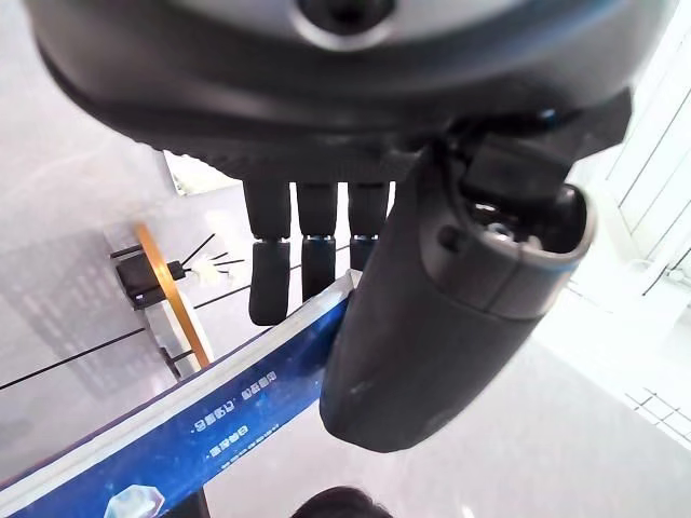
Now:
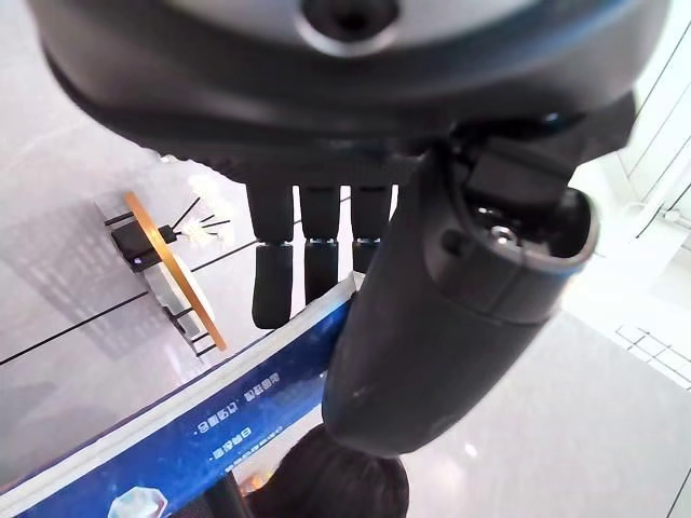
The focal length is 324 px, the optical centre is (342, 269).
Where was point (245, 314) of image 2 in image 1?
moved
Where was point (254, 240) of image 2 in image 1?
moved
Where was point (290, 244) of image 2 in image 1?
on the gripper
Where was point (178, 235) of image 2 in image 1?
moved
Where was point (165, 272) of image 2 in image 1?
moved
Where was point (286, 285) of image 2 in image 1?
on the gripper
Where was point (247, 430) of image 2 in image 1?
on the gripper
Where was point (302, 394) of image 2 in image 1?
on the gripper
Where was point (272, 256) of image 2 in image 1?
on the gripper
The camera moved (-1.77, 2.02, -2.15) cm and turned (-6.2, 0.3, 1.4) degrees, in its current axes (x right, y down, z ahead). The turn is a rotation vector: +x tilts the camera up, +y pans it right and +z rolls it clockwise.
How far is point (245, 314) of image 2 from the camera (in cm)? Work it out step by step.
In image 1: it moved, so can't triangulate
Depth ≈ 5.5 cm
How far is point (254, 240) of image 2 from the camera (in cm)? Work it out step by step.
In image 1: it moved, so can't triangulate
Depth ≈ 5.2 cm
